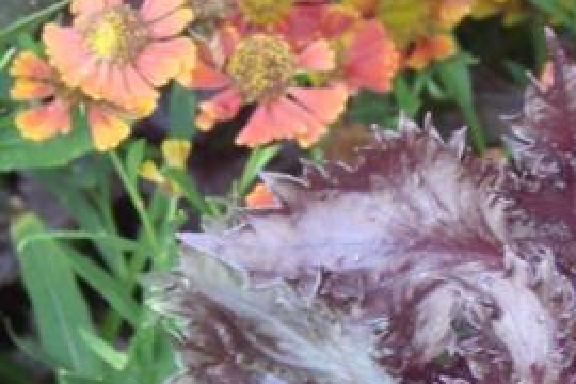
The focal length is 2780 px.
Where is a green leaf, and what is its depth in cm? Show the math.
Position in the image: (54, 297)
Opposite edges: (24, 216), (82, 372)
Size in pixels = √((82 - 24)² + (372 - 216)²) = 166 px
True size ≈ 5.1 cm
Depth = focal length · true size / size in pixels = 2780 · 5.1 / 166 = 85.4 cm
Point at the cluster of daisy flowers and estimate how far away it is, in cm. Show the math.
Position in the image: (208, 50)
Opposite edges: (11, 71), (387, 37)
Size in pixels = √((387 - 11)² + (71 - 37)²) = 378 px
True size ≈ 11.1 cm
Depth = focal length · true size / size in pixels = 2780 · 11.1 / 378 = 81.6 cm
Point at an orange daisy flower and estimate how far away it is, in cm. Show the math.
Position in the image: (267, 88)
Opposite edges: (193, 73), (346, 103)
Size in pixels = √((346 - 193)² + (103 - 73)²) = 156 px
True size ≈ 4.6 cm
Depth = focal length · true size / size in pixels = 2780 · 4.6 / 156 = 82.0 cm
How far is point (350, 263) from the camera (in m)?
0.710
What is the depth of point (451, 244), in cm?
71.5
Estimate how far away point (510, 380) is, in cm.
68.2
